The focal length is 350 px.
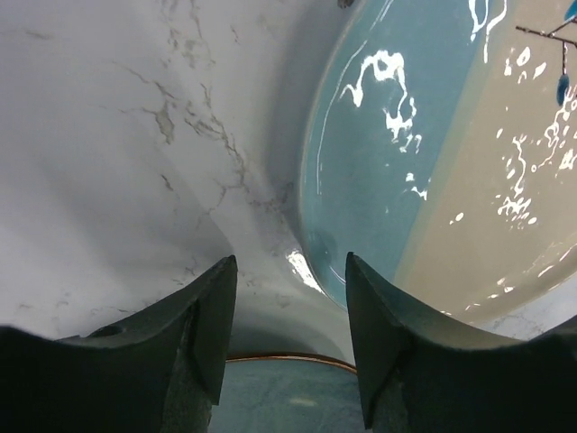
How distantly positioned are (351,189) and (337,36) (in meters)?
0.06

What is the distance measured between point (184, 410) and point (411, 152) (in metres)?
0.12

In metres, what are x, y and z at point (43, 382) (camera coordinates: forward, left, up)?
(0.040, 0.028, -0.019)

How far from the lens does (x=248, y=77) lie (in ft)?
0.38

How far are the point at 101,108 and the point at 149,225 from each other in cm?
4.5

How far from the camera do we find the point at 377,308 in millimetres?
88

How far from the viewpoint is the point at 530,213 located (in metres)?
0.19

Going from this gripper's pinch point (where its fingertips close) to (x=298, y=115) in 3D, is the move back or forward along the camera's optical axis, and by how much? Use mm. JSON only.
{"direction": "back", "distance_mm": 22}

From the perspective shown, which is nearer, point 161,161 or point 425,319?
point 425,319

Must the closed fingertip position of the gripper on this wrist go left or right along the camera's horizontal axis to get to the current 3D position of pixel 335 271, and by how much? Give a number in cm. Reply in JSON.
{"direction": "right", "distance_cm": 2.1}

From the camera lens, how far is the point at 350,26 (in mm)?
116

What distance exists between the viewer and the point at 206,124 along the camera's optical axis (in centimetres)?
12.0

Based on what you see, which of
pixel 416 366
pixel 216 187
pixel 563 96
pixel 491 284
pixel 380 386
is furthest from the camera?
pixel 491 284

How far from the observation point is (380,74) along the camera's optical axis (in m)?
0.13

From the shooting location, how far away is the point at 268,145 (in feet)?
0.43

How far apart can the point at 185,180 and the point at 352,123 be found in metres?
0.07

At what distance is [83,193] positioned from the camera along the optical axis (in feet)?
0.40

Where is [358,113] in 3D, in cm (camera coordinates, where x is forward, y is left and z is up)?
(13.3, -2.4, 3.9)

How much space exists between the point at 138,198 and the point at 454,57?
0.13 meters

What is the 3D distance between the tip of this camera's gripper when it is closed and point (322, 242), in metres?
0.02

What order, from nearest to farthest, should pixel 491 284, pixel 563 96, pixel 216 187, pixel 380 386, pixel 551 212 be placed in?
1. pixel 380 386
2. pixel 216 187
3. pixel 563 96
4. pixel 551 212
5. pixel 491 284

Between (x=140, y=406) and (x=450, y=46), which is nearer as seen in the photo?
(x=140, y=406)

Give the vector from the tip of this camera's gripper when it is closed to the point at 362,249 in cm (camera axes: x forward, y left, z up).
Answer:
(2.1, -3.5, 0.3)

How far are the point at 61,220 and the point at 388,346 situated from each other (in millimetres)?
116

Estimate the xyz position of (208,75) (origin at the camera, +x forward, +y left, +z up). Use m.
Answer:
(0.112, 0.027, 0.045)

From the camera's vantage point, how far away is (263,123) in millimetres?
125

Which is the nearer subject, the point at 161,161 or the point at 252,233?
the point at 161,161
